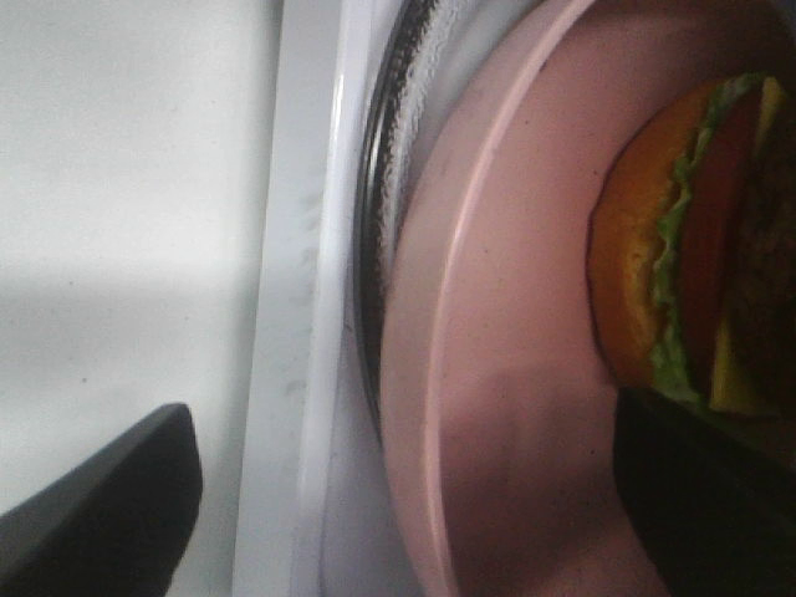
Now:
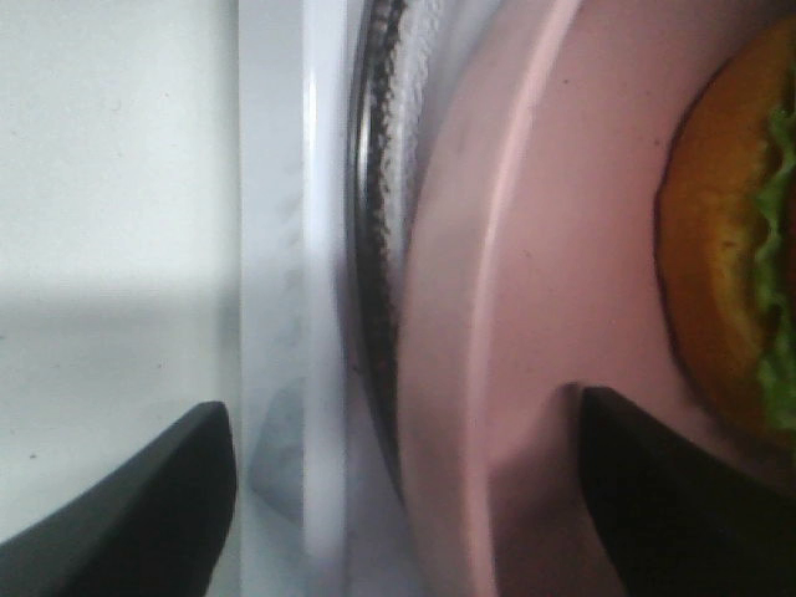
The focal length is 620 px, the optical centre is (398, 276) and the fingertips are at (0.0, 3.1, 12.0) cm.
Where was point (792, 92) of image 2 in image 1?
[695, 145]
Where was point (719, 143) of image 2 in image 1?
[638, 180]
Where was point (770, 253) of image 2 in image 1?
[665, 264]
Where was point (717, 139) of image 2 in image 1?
[637, 177]
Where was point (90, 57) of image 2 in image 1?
[157, 67]
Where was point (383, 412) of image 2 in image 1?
[368, 359]
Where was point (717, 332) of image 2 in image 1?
[624, 323]
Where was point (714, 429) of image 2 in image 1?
[620, 400]
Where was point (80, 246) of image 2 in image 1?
[135, 223]
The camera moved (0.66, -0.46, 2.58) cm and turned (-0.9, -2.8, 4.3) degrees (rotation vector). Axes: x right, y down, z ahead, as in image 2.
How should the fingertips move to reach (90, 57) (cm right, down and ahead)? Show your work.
Same point in image 1: (157, 67)
Lens distortion: small
Without the rotation = (157, 67) rotated by (0.9, 2.8, -4.3) degrees = (175, 77)
Disparity in x = 175 - 90 = 85 px
Pixels from centre = 175 - 398 = -223 px
Depth = (focal length · move right - pixels from centre · move ahead) / disparity = (620 · 0.66 - (-223) · 2.58) / 85 = (409.2 - (-575.34)) / 85 = 984.54 / 85 = 11.6 cm
Right of the camera = (x - centre x) · depth / focal length = (90 - 398) · 11.6 / 620 = -5.8 cm
Down from the camera = (y - centre y) · depth / focal length = (57 - 276) · 11.6 / 620 = -4.1 cm
Offset = (right, down, depth) - fingertips = (-5.8, -4.1, 11.6) - (0.0, 3.1, 12.0) = (-5.8, -7.2, -0.4) cm
If I closed now, would that point be between the fingertips? no
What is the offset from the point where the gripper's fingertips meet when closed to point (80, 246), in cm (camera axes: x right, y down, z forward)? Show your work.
Same point in image 1: (135, 223)
Lens distortion: small
Without the rotation = (135, 223) rotated by (0.9, 2.8, -4.3) degrees = (166, 233)
Disparity in x = 166 - 80 = 86 px
Pixels from centre = 166 - 398 = -232 px
Depth = (focal length · move right - pixels from centre · move ahead) / disparity = (620 · 0.66 - (-232) · 2.58) / 86 = (409.2 - (-598.56)) / 86 = 1007.76 / 86 = 11.7 cm
Right of the camera = (x - centre x) · depth / focal length = (80 - 398) · 11.7 / 620 = -6.0 cm
Down from the camera = (y - centre y) · depth / focal length = (246 - 276) · 11.7 / 620 = -0.6 cm
Offset = (right, down, depth) - fingertips = (-6.0, -0.6, 11.7) - (0.0, 3.1, 12.0) = (-6.0, -3.7, -0.3) cm
If I closed now, would that point be between the fingertips? no
